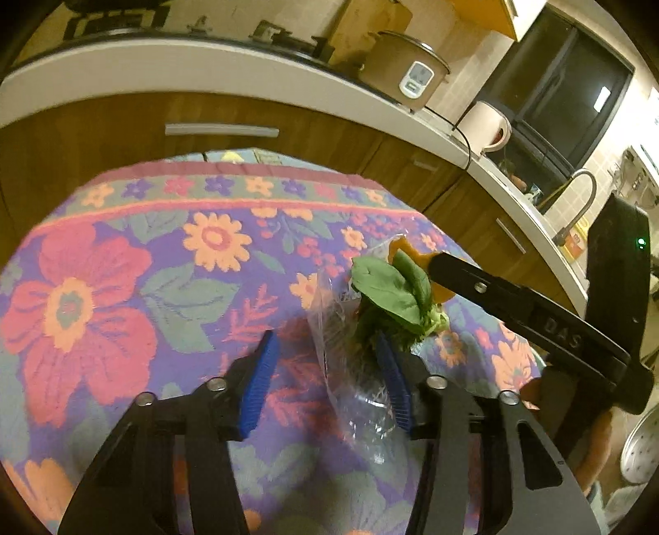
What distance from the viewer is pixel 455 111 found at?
1.009m

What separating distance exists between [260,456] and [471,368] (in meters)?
0.192

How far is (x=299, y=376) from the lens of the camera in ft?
0.435

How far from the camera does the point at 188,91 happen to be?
17.2 cm

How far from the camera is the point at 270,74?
206 millimetres

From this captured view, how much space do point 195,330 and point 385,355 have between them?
0.326 ft

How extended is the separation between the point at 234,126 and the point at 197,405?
11.15 inches

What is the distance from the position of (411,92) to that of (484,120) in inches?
14.76

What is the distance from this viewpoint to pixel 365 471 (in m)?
0.108

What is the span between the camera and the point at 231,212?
0.188m

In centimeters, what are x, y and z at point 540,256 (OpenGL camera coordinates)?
(64.8, 4.8, -57.7)

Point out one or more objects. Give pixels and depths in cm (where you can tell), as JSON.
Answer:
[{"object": "kettle", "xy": [490, 128], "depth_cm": 71.9}, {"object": "pale perforated container", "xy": [643, 449]}, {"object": "clear plastic wrapper", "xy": [350, 371]}, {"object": "sink tap", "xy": [592, 189]}, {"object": "flowered tablecloth", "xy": [124, 288], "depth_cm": 11.3}, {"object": "peel", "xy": [405, 246]}]

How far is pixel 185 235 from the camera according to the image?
155mm

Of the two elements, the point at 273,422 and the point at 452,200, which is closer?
the point at 273,422

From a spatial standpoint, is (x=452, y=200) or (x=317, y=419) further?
(x=452, y=200)

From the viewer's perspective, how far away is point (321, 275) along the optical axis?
7.36 inches

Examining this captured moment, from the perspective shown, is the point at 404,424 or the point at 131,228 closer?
the point at 404,424

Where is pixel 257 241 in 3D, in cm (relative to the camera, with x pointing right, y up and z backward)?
(-5.3, 2.3, -18.1)
